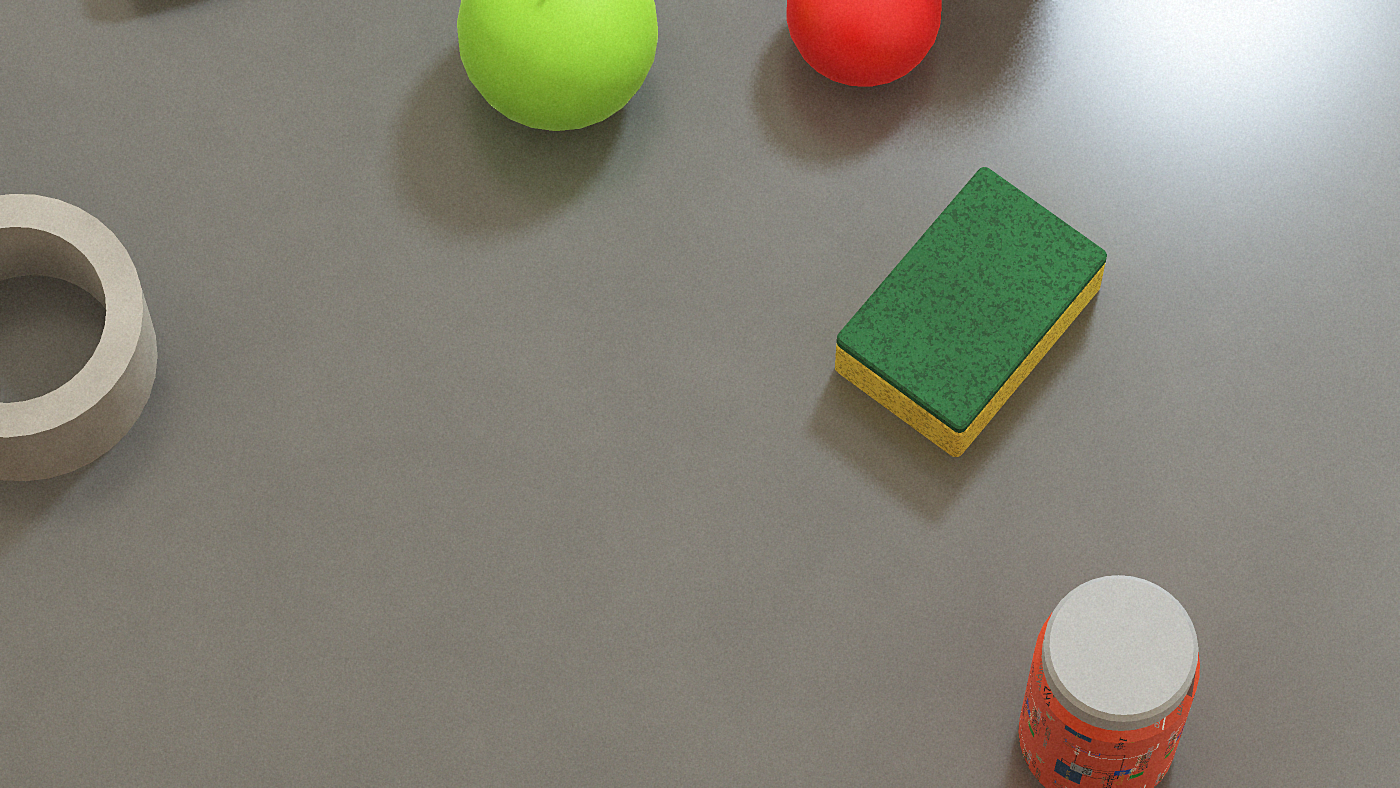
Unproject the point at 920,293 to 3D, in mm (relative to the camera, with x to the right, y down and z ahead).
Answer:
(88, -40, 1721)

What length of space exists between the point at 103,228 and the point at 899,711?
14.61 inches

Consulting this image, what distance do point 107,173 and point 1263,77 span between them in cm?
48.3

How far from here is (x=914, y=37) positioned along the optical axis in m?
1.753

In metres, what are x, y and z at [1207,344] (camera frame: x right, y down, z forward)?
(0.207, -0.020, 1.749)

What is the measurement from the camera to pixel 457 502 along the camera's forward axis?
172.4 centimetres

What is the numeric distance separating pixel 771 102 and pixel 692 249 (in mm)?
75

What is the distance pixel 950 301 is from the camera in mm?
1720

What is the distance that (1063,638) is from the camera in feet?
5.199

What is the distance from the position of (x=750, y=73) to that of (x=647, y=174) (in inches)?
2.49

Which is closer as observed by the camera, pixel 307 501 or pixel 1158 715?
pixel 1158 715

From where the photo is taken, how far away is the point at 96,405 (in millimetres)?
1690

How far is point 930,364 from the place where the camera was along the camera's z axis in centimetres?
170.9

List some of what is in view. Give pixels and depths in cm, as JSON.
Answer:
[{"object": "jar", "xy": [1109, 686], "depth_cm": 157.8}]

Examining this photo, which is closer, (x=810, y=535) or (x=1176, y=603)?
(x=1176, y=603)

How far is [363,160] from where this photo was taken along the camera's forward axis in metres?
1.781

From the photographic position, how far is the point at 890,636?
5.583 ft

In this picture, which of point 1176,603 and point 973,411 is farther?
point 973,411
